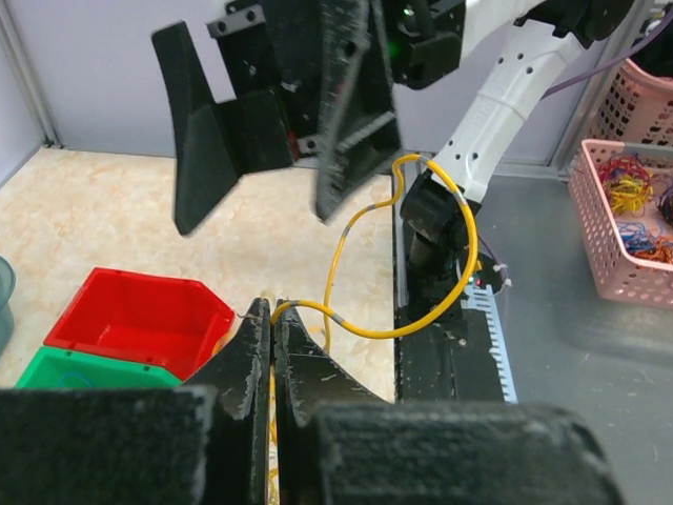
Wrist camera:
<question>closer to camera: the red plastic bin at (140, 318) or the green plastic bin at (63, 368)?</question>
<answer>the green plastic bin</answer>
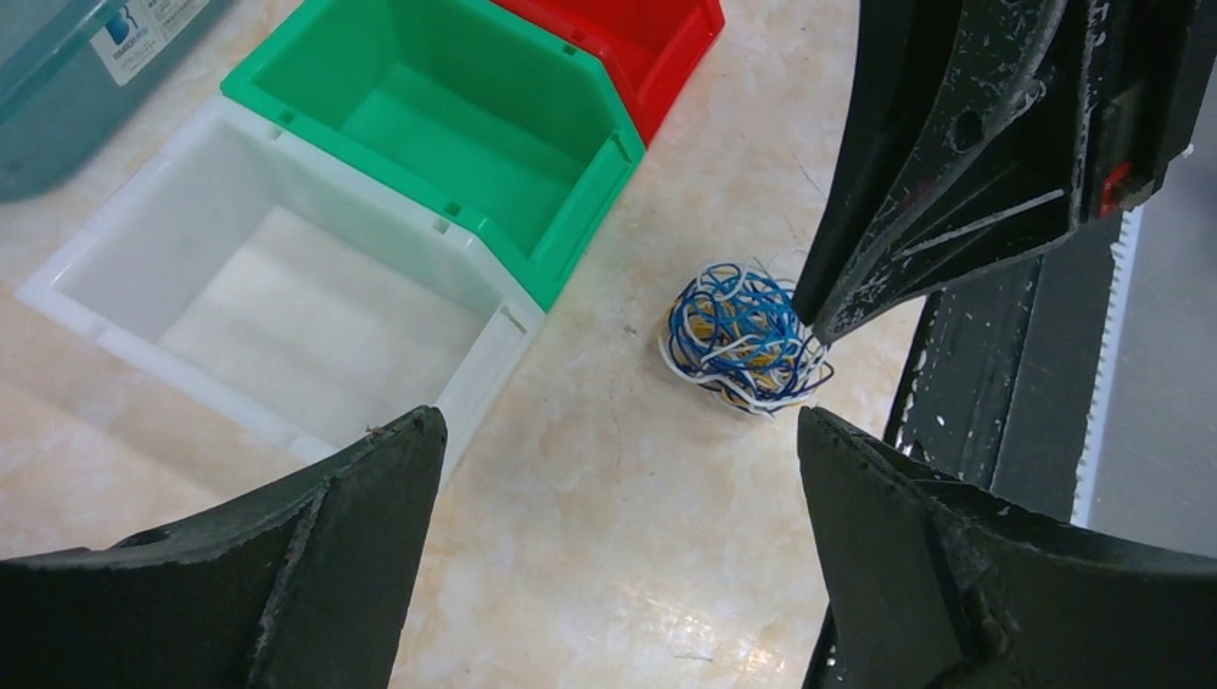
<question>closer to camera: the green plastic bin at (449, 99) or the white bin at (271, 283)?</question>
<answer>the white bin</answer>
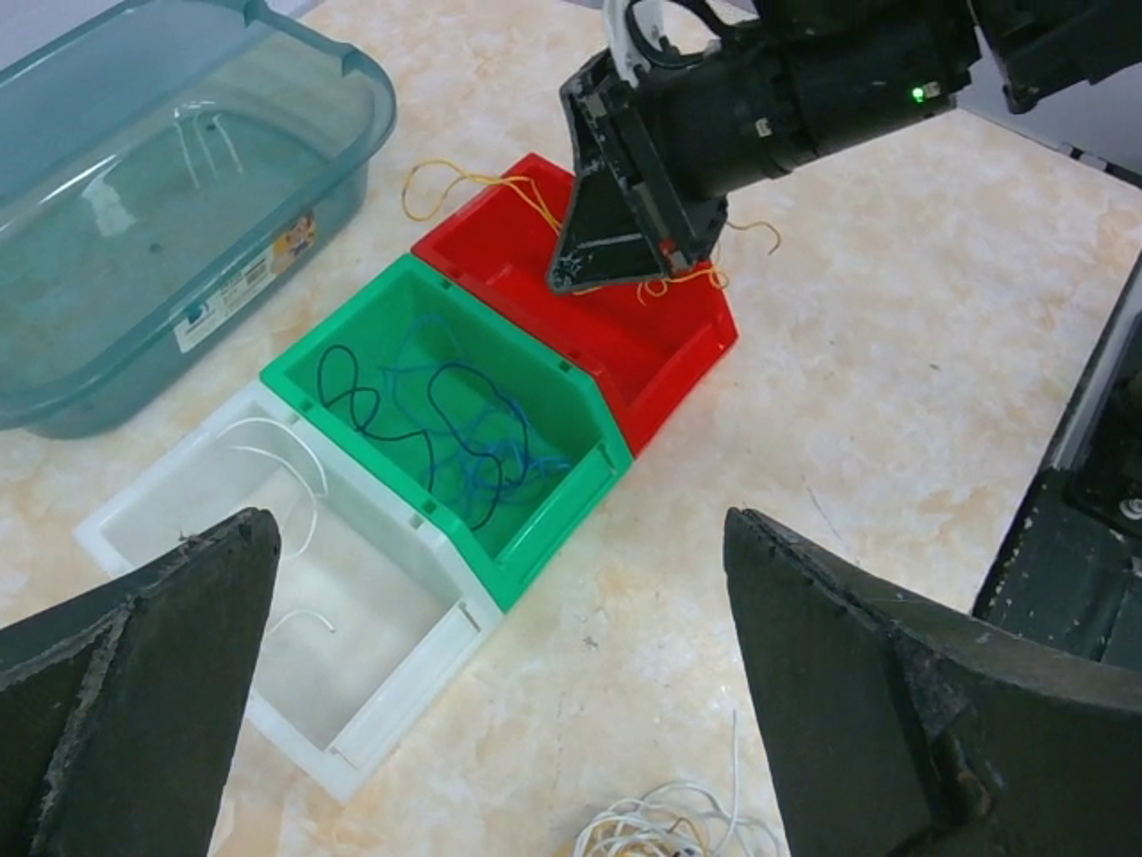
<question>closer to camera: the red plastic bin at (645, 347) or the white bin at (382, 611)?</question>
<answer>the white bin</answer>
